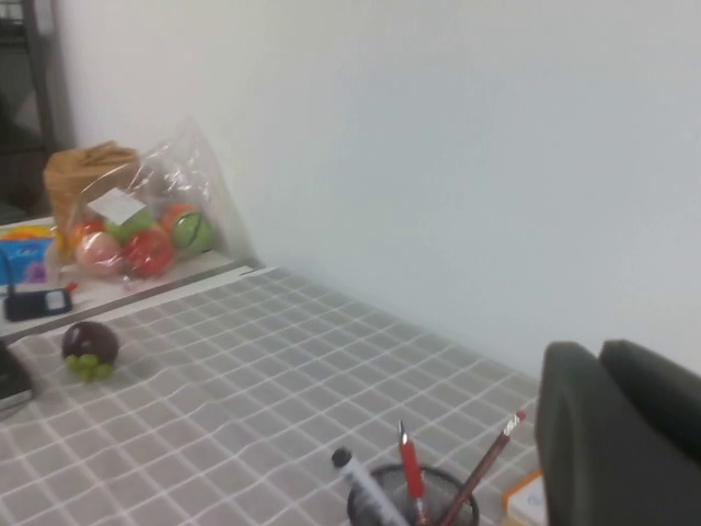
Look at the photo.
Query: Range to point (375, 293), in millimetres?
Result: 903 millimetres
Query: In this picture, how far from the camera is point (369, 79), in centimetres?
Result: 80.3 centimetres
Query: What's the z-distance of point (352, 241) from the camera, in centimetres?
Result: 90.8 centimetres
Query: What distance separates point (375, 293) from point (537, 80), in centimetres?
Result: 36.4 centimetres
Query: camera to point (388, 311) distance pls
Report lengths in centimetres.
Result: 89.4 centimetres
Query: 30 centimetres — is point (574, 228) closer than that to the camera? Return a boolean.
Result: false
